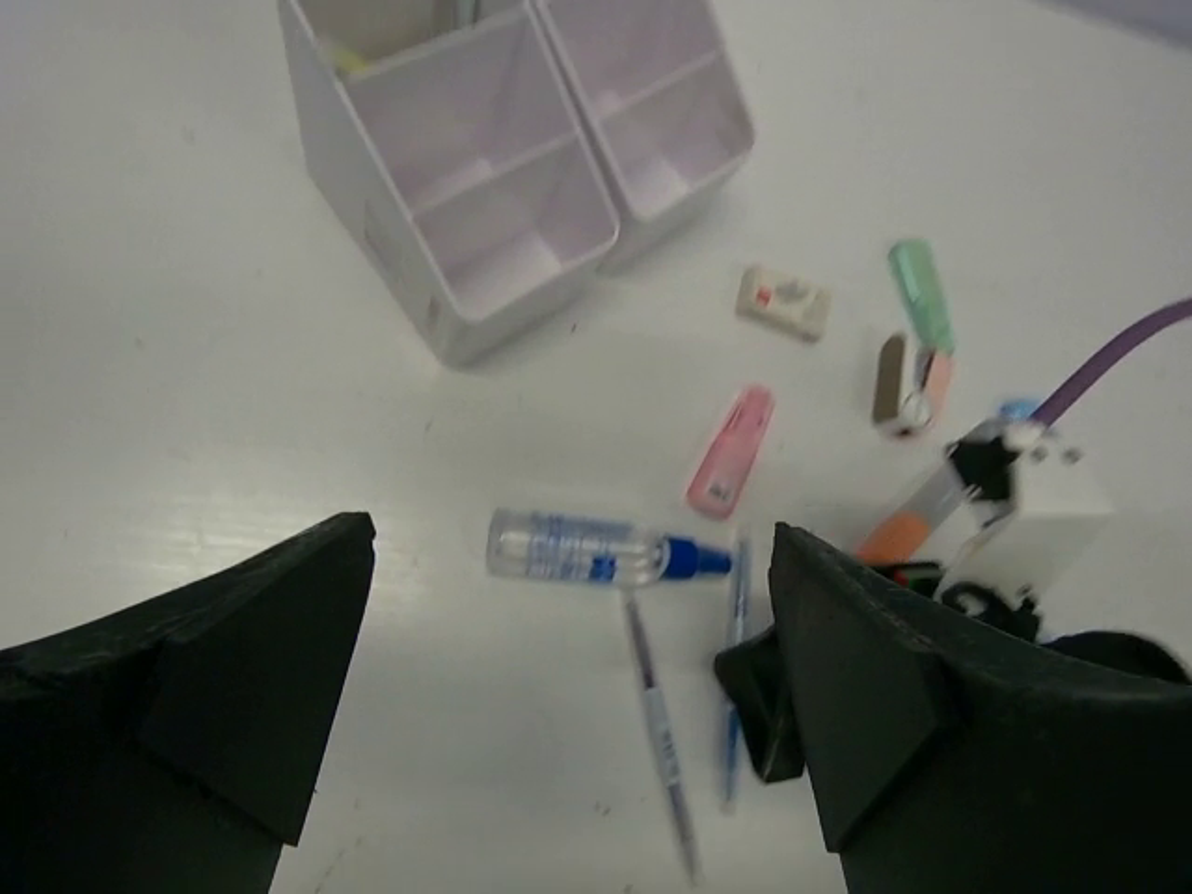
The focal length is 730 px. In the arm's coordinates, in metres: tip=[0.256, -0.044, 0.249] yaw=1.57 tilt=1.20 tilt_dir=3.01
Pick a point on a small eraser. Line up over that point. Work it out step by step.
Small eraser: at (785, 300)
Going straight down, the gripper lands at: (437, 615)
Gap right in the image: about 0.192 m
Gap up in the image: about 0.190 m
Image right, in the arm's axes = (cos(yaw), sin(yaw)) = (cos(1.57), sin(1.57)) = (0.001, 1.000)
Image up, in the arm's axes = (-sin(yaw), cos(yaw)) = (-1.000, 0.001)
Move = gap right * image right + gap up * image up = 0.192 * (0.001, 1.000) + 0.190 * (-1.000, 0.001) = (-0.190, 0.192) m
New position = tip + move = (0.256, -0.044) + (-0.190, 0.192) = (0.066, 0.148) m
Distance to move = sqrt((-0.190)^2 + 0.192^2) = 0.270 m
Lined up already (within 0.02 m)? 0.270 >= 0.02, so no
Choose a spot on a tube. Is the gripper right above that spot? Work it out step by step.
Tube: at (587, 550)
Going straight down, the gripper lands at: (437, 615)
Gap right in the image: about 0.069 m
Gap up in the image: about 0.032 m
Image right, in the arm's axes = (cos(yaw), sin(yaw)) = (cos(1.57), sin(1.57)) = (0.001, 1.000)
Image up, in the arm's axes = (-sin(yaw), cos(yaw)) = (-1.000, 0.001)
Move = gap right * image right + gap up * image up = 0.069 * (0.001, 1.000) + 0.032 * (-1.000, 0.001) = (-0.032, 0.069) m
New position = tip + move = (0.256, -0.044) + (-0.032, 0.069) = (0.224, 0.025) m
Distance to move = sqrt((-0.032)^2 + 0.069^2) = 0.076 m
Lined up (within 0.02 m)? 0.076 >= 0.02, so no
